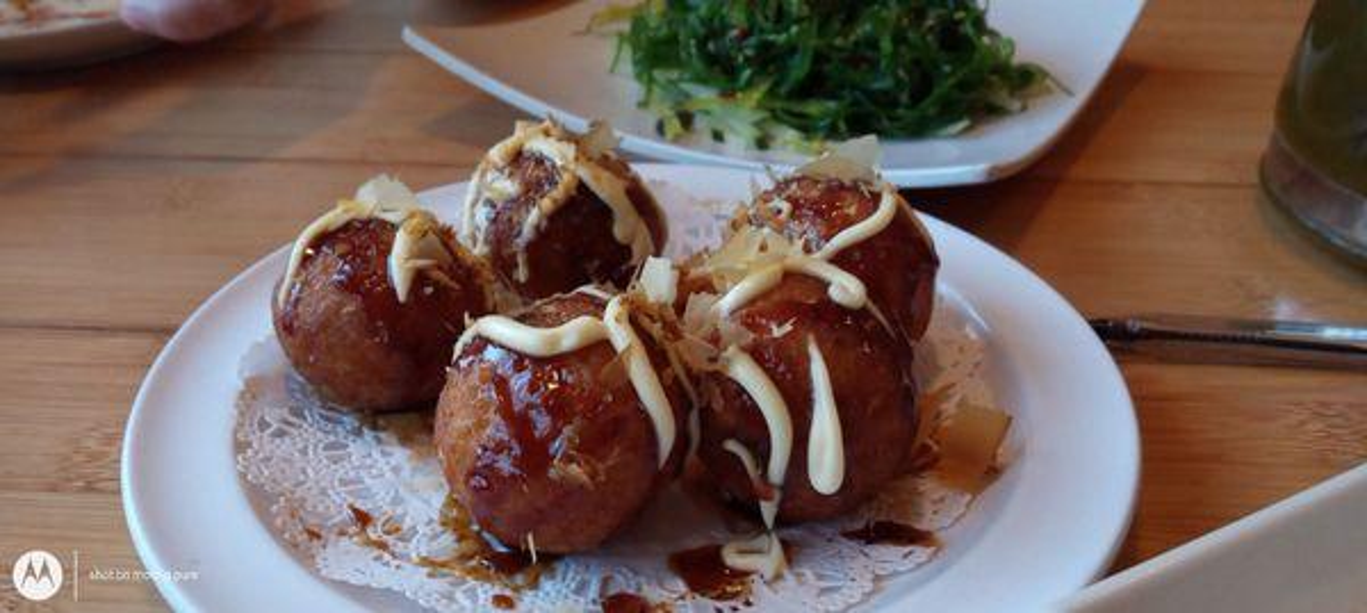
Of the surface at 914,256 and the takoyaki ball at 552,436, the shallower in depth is the takoyaki ball at 552,436.
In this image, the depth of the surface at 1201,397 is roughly 37.8cm.
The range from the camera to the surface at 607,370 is 31.0cm.
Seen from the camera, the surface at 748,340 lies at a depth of 32.1cm.
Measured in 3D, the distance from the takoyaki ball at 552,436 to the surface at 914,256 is 8.9cm.
